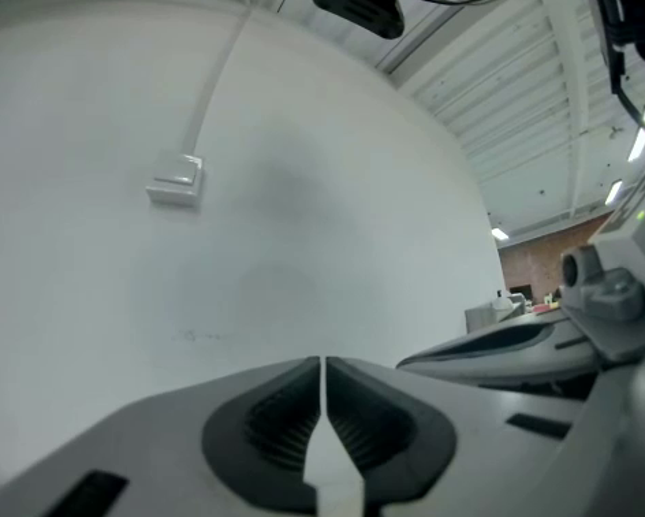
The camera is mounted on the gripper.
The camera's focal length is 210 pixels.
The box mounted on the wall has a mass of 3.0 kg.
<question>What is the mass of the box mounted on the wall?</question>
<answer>3.0 kg</answer>
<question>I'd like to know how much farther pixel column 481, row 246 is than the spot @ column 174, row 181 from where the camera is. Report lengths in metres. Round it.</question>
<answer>Roughly 0.82 meters farther from the camera.</answer>
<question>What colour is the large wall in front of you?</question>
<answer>The large wall is white.</answer>
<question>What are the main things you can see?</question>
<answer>A wall, a wall-mounted box, ceiling lights, gripper fingers and robot parts</answer>
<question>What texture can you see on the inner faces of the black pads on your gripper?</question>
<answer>The inner faces of the black pads have a row of ridges.</answer>
